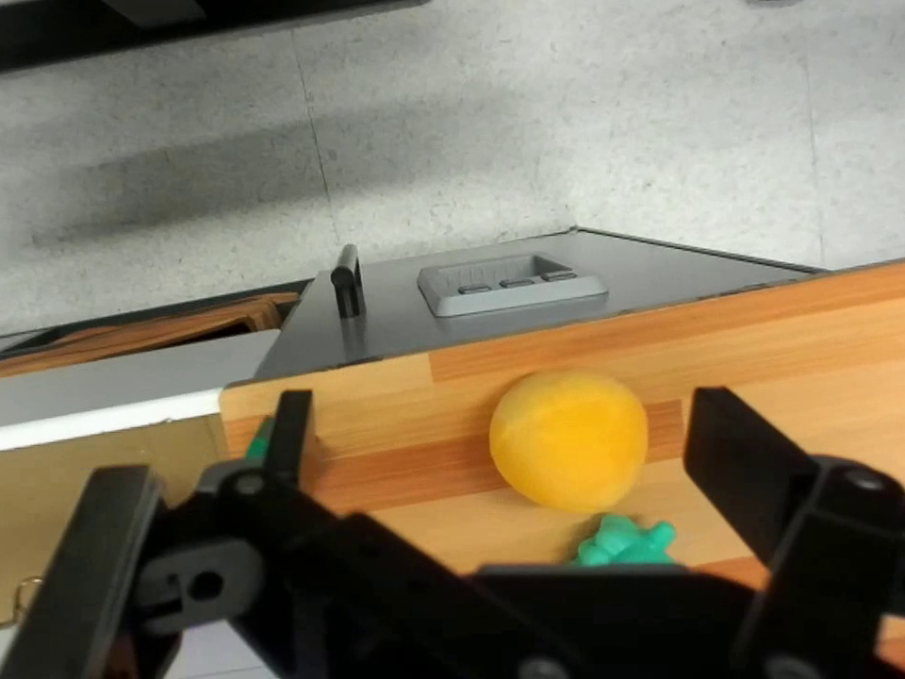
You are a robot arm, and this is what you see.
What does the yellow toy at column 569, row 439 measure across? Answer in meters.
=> Looks like 0.073 m.
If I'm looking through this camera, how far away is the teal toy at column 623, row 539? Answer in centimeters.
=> About 32.5 cm from the camera.
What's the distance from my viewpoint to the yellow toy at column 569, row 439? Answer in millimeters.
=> 304 mm from the camera.
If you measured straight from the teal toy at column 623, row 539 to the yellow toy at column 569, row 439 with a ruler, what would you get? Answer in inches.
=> I get 2.4 in.
